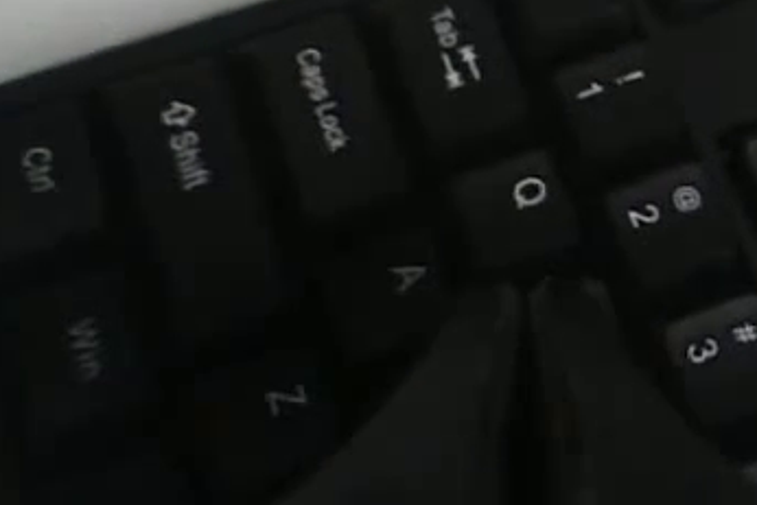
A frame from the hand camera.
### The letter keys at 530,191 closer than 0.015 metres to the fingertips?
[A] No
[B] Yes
[A] No

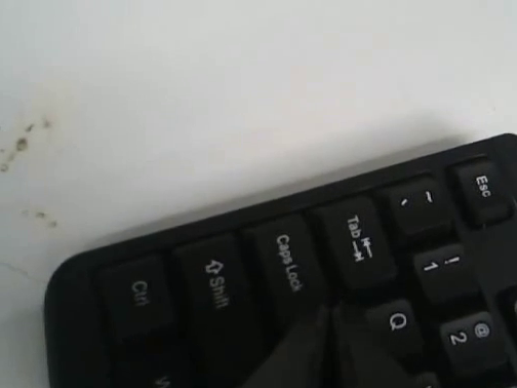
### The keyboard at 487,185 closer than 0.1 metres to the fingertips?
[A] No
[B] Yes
[B] Yes

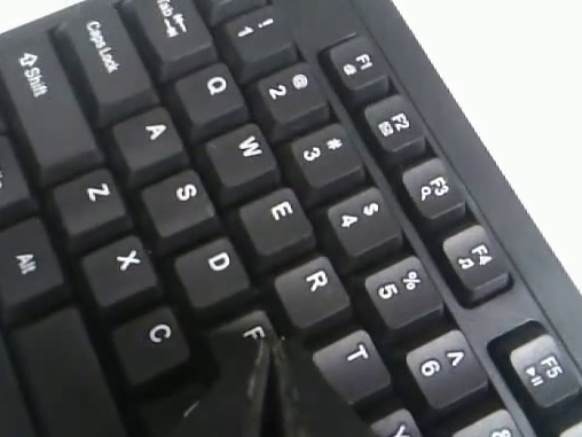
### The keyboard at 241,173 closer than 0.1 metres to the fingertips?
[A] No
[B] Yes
[B] Yes

